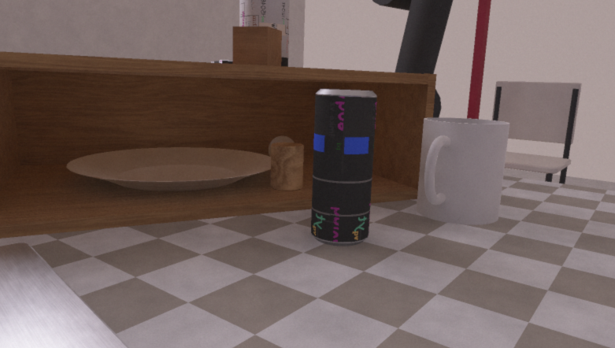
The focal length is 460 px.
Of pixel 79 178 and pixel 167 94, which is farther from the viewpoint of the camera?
pixel 167 94

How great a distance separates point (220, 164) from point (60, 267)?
35.0 cm

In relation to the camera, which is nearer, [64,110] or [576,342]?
[576,342]

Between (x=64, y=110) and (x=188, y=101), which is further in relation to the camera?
(x=188, y=101)

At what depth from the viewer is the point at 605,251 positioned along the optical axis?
0.403m

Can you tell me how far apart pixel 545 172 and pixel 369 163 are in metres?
1.983

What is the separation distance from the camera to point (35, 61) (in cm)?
38.0

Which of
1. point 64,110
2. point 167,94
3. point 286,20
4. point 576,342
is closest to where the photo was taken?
point 576,342

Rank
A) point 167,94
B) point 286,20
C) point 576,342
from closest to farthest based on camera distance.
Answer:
point 576,342, point 286,20, point 167,94

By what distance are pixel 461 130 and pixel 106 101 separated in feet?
1.665

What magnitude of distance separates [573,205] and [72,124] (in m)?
0.692

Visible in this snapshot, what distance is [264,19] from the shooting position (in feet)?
1.798

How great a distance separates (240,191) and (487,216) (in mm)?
276

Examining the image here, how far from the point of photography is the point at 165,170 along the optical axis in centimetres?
62.6

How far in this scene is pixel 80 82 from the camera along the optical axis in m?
0.661

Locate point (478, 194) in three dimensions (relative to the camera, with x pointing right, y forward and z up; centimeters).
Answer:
(17.6, 46.5, -2.2)

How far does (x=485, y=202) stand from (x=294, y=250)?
21.6 cm

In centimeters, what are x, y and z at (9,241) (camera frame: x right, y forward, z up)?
(-25.0, 38.7, -5.7)

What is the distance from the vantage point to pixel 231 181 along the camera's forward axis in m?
0.550

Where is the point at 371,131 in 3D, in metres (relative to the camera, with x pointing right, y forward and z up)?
(0.054, 0.385, 0.036)

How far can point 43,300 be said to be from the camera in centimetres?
26.1

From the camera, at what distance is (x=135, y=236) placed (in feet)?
1.335

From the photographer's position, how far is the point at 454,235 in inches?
17.10
